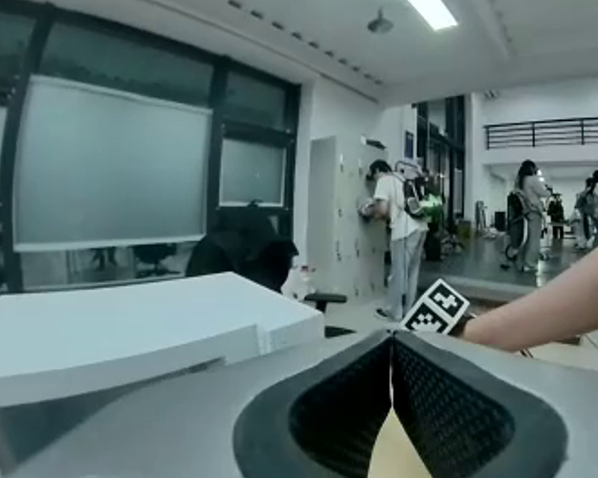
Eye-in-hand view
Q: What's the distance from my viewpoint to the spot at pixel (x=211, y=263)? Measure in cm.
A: ~121.1 cm
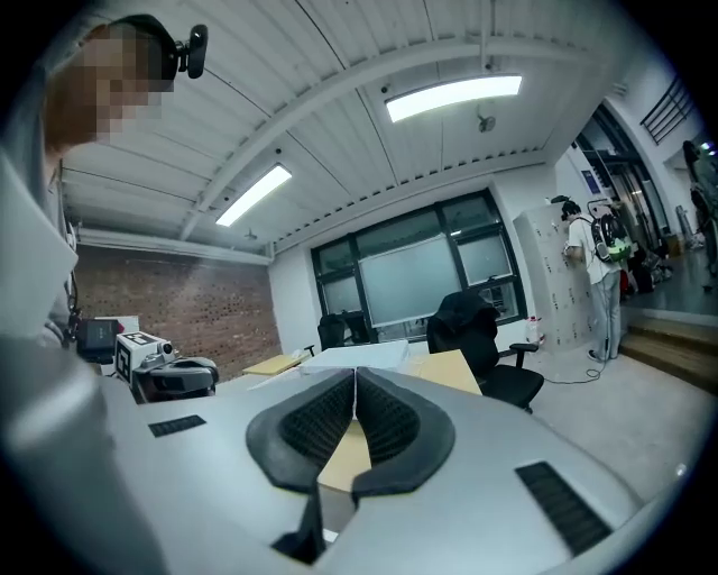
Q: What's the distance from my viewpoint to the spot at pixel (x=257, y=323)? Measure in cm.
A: ~326.6 cm
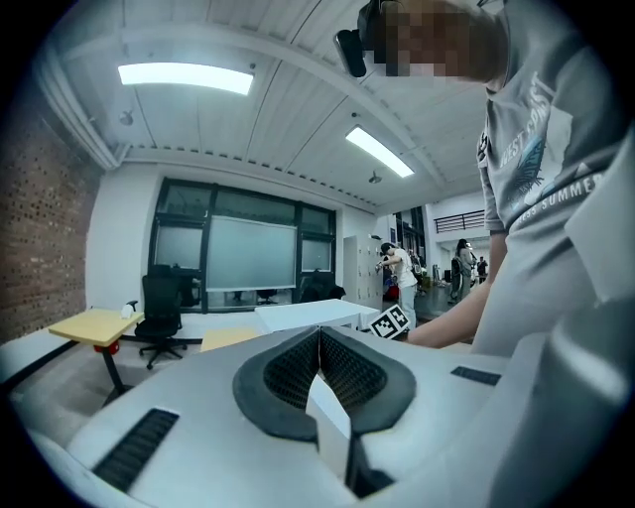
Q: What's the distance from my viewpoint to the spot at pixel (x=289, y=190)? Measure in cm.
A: ~283.4 cm
